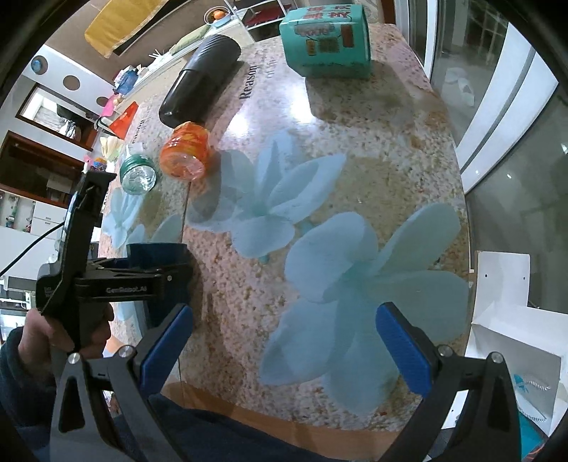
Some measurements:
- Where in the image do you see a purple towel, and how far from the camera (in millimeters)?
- not in frame
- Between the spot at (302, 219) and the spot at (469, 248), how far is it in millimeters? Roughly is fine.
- roughly 168 millimetres
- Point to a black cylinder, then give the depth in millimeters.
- (201, 89), 247 millimetres
